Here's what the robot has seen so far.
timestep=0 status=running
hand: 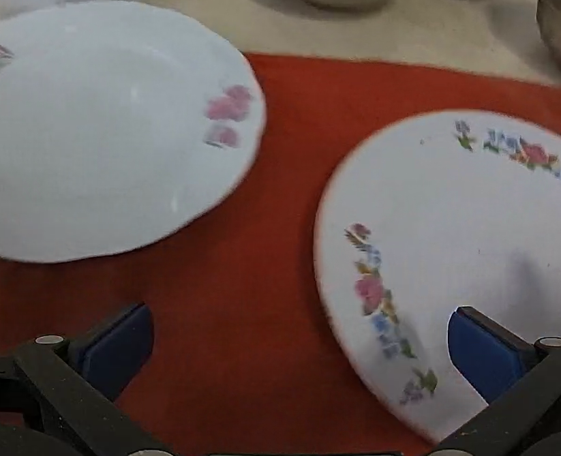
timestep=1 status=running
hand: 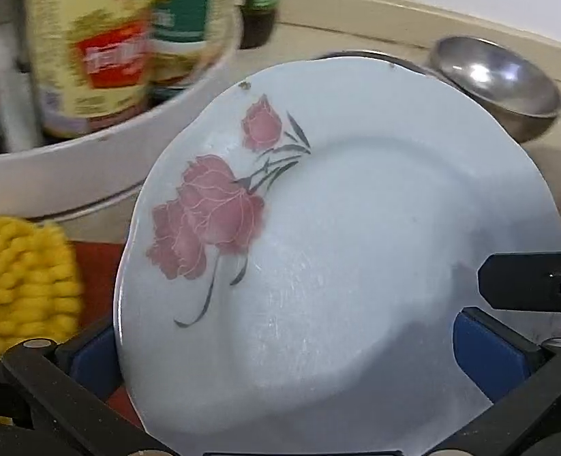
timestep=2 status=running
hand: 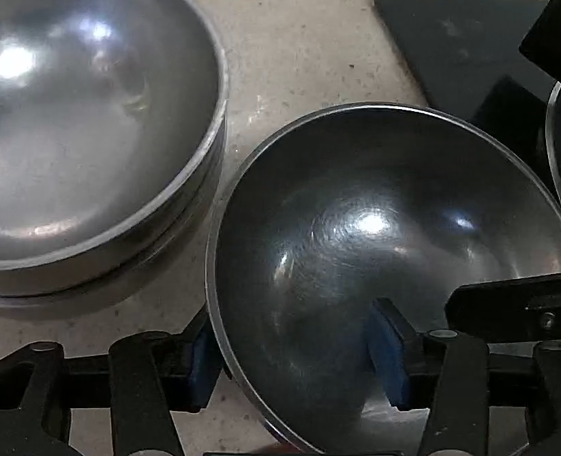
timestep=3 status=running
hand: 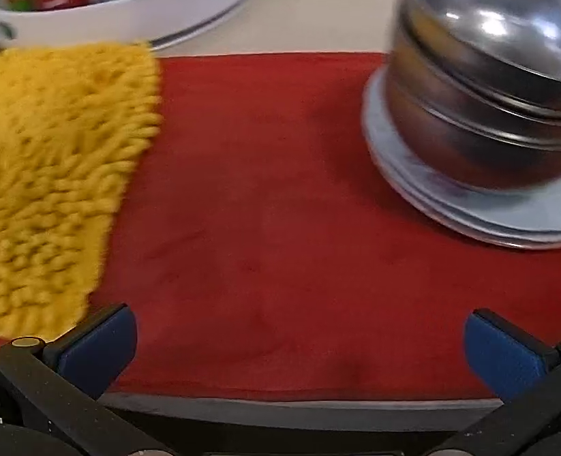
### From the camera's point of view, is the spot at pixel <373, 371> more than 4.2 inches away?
yes

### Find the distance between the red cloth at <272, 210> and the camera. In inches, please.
9.7

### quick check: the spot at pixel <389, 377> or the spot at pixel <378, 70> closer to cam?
spot at pixel <389, 377>

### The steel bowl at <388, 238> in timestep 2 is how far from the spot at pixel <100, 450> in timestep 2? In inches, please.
4.6

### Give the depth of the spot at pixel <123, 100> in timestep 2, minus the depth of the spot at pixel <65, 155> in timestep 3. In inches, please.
-3.3

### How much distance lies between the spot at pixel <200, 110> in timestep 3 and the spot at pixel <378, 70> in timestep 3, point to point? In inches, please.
4.3

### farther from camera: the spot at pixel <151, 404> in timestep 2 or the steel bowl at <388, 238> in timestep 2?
steel bowl at <388, 238> in timestep 2

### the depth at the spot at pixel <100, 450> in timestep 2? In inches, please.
5.5

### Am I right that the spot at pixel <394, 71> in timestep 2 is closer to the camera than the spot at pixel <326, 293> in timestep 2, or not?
no

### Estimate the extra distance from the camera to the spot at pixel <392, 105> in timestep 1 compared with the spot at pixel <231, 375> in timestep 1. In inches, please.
1.2

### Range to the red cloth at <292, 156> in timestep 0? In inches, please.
8.8

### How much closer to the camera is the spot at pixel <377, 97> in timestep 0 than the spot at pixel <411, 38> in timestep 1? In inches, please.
8.0

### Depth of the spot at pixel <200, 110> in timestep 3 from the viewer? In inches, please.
11.6

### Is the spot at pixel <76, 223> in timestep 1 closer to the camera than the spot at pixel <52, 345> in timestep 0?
no

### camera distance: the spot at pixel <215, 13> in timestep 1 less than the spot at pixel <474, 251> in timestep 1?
no

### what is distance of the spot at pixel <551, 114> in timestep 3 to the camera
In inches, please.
7.1

